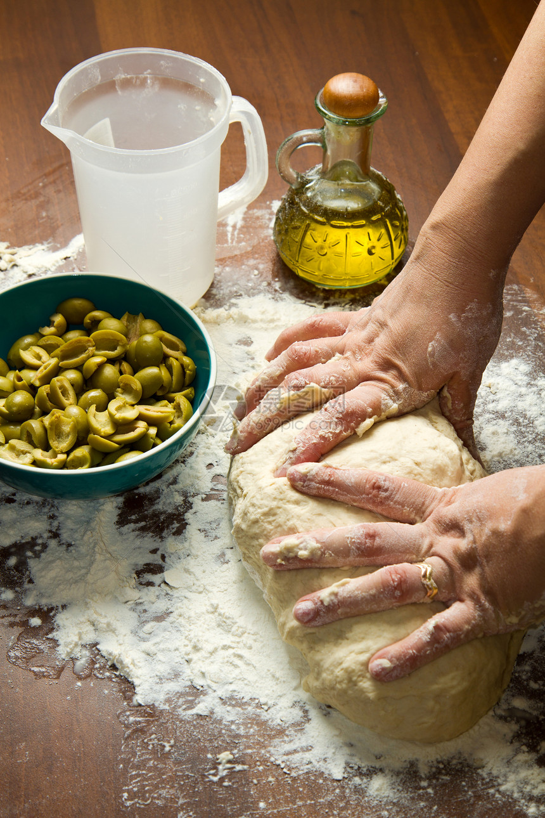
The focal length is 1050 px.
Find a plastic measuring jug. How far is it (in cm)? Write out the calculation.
Position in the image: (154, 163)
Opposite edges: (132, 48), (186, 304)
Size in the image = sqrt((186 - 132)^2 + (304 - 48)^2) = 262 px
Actual size: about 18.3 cm
Depth = focal length * actual size / size in the image = 1050 * 18.3 / 262 = 73.3 cm
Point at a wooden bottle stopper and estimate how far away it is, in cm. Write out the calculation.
Position in the image: (350, 95)
Opposite edges: (324, 93), (378, 97)
Size in the image = sqrt((378 - 324)^2 + (97 - 93)^2) = 54 px
Actual size: about 3.7 cm
Depth = focal length * actual size / size in the image = 1050 * 3.7 / 54 = 71.9 cm
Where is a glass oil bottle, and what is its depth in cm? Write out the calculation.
Position in the image: (341, 194)
Opposite edges: (338, 288), (344, 73)
Size in the image = sqrt((344 - 338)^2 + (288 - 73)^2) = 215 px
Actual size: about 15.7 cm
Depth = focal length * actual size / size in the image = 1050 * 15.7 / 215 = 76.7 cm
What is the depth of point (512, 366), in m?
0.760
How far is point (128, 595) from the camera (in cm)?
63.5
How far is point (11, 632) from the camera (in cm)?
62.2
